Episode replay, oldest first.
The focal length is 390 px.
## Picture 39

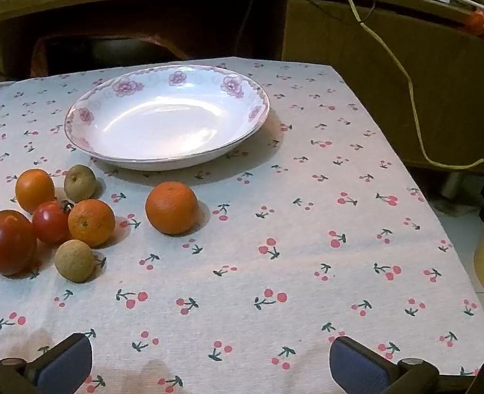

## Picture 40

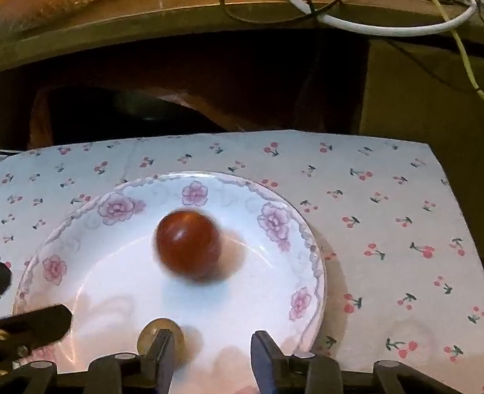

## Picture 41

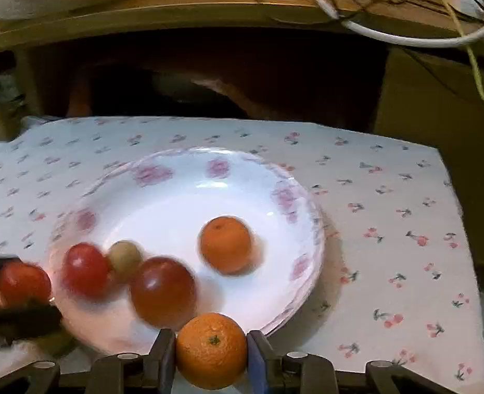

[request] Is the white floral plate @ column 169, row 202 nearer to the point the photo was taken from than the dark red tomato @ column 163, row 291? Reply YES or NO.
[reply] NO
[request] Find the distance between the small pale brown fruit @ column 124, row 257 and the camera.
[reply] Approx. 237 millimetres
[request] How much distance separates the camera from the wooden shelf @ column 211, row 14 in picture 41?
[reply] Approx. 323 millimetres
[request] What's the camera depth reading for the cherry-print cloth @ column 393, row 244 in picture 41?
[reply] Approx. 269 millimetres
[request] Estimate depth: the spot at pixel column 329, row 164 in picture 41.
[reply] Approx. 339 millimetres
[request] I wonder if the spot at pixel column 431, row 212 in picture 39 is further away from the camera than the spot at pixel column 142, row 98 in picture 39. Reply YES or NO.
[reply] NO
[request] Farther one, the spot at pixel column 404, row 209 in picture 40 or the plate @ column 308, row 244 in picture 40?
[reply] The spot at pixel column 404, row 209 in picture 40
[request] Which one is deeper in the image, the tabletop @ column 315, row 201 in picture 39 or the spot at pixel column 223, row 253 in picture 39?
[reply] The tabletop @ column 315, row 201 in picture 39
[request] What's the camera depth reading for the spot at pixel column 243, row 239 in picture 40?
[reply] Approx. 251 millimetres
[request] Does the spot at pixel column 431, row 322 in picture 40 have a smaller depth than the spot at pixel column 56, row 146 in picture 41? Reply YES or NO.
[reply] YES
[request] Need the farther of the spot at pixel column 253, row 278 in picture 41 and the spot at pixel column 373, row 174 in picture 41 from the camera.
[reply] The spot at pixel column 373, row 174 in picture 41
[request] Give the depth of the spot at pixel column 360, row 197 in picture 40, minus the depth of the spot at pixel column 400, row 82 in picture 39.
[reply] -227 millimetres
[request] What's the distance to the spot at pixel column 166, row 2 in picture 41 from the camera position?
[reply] Approx. 335 millimetres
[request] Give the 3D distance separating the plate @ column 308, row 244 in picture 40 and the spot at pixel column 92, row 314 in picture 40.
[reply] Approx. 139 millimetres
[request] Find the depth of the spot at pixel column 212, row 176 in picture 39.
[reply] Approx. 305 millimetres
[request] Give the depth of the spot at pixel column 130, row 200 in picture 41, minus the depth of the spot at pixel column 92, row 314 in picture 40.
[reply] 74 millimetres
